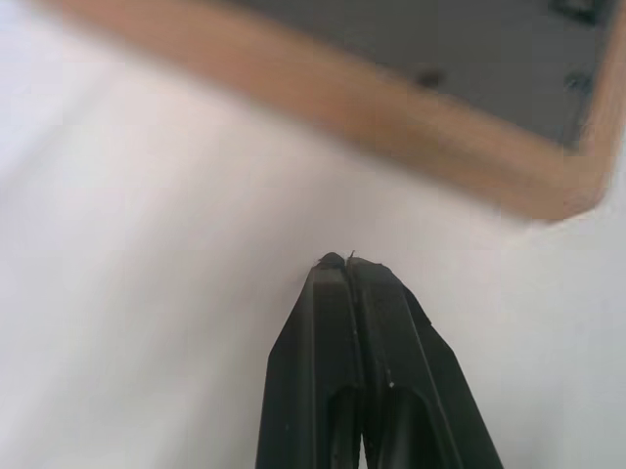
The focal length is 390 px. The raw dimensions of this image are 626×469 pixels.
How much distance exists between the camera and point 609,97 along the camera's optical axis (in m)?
0.09

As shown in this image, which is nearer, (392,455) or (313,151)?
(392,455)

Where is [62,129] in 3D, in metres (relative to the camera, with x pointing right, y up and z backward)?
(-0.071, 0.030, -0.107)

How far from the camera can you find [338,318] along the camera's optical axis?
6.8 centimetres

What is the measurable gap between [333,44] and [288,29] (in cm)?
1.1

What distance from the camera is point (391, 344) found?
6.2 cm

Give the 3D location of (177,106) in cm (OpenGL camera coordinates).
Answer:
(-3.8, 3.7, -10.9)

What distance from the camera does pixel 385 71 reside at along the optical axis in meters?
0.09

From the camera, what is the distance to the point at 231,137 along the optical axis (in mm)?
108

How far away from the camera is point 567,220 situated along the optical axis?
0.343ft

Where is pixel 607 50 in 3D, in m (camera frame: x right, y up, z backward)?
(0.074, 0.047, -0.096)

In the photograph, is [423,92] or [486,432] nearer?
[486,432]

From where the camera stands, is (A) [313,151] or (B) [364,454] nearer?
(B) [364,454]

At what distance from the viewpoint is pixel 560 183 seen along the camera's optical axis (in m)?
0.09

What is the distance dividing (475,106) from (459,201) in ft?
0.09

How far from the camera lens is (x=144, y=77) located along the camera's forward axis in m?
0.11

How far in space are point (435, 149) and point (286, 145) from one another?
40 mm

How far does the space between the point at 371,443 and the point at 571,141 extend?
0.268 feet

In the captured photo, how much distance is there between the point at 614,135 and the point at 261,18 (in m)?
0.09

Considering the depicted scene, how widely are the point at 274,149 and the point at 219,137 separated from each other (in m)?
0.02

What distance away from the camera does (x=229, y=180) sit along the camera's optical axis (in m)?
0.10
